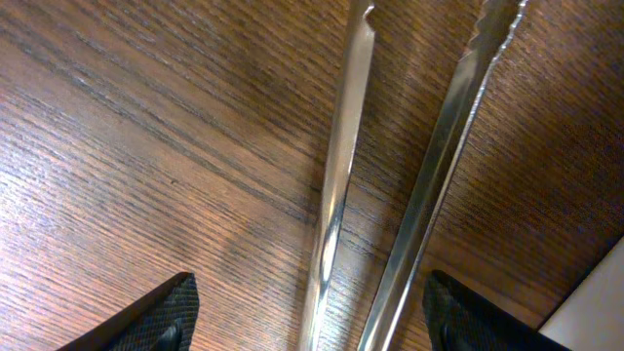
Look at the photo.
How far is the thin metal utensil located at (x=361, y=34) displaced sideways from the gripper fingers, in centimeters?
1.5 cm to the right.
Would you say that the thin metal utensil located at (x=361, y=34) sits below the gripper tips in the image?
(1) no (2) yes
1
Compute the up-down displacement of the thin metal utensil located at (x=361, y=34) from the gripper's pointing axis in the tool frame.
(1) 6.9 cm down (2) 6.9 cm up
2
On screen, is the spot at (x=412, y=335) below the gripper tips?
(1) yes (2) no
1
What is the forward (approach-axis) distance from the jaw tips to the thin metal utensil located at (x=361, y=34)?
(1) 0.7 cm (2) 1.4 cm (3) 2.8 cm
3
